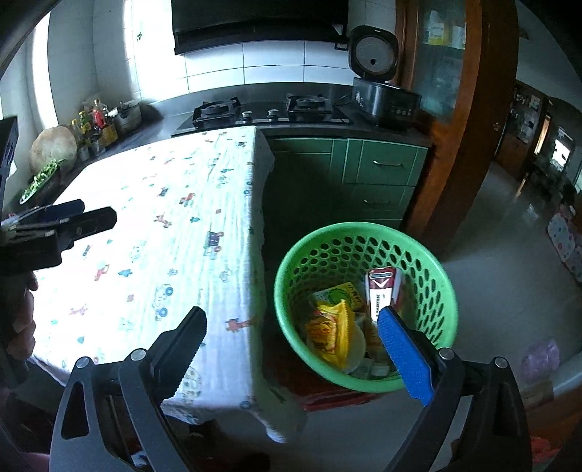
[INFO] the spot at pixel (467,142) distance to camera: 619 mm
[INFO] the spot at pixel (194,221) to the spot at pixel (467,142) straight line: 994 mm
[INFO] how much farther the spot at pixel (194,221) is than the spot at pixel (136,305): 110 mm
[INFO] the spot at pixel (337,393) distance to camera: 451 mm
[INFO] sensor-to-spot at pixel (177,260) distance: 295 mm
